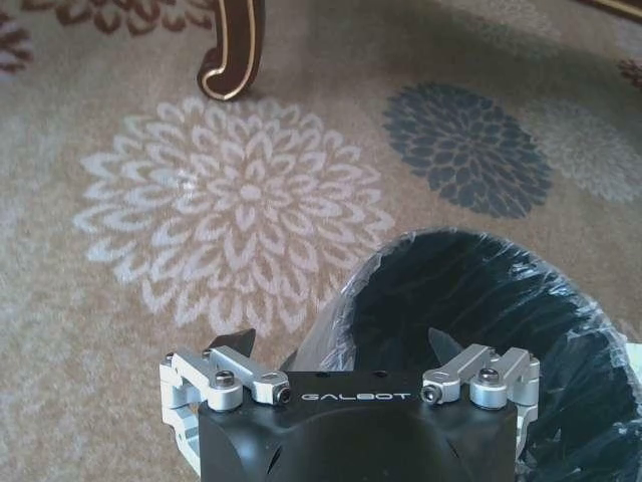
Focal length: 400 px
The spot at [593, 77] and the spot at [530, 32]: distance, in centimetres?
22.7

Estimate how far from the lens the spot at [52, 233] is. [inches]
18.9

